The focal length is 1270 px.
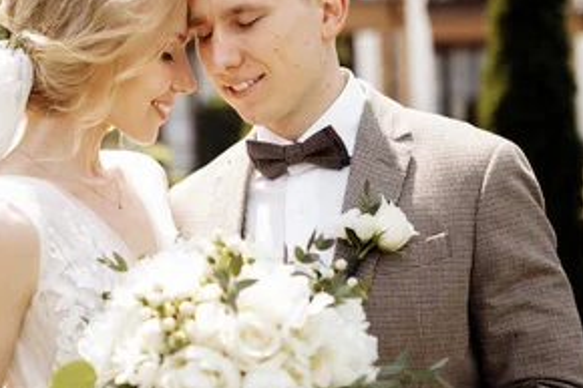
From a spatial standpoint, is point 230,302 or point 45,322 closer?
point 230,302

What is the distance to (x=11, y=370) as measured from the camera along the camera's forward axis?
2.66m

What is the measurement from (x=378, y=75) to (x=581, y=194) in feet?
52.7

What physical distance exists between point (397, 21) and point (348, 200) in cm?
2244

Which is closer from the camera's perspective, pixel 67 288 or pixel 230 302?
pixel 230 302

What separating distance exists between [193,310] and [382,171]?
75 centimetres

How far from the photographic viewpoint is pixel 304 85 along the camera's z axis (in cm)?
295

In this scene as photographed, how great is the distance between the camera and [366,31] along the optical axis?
86.2ft

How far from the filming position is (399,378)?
2.32 metres

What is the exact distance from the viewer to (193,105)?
22703 mm

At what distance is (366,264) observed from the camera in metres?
2.61

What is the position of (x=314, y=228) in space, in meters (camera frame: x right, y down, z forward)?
(0.05, 0.08, 2.85)

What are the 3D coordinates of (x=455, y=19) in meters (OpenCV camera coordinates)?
(4.26, -4.57, 33.89)

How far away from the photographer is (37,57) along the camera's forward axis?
2.78 m

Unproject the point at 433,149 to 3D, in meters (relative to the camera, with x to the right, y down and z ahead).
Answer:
(0.31, -0.10, 2.80)

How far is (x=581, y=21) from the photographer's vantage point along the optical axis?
113 ft

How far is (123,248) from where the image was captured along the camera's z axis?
2815mm

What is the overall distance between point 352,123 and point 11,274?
2.96ft

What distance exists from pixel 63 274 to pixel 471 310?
854 mm

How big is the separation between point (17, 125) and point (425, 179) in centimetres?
93

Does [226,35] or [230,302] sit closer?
[230,302]
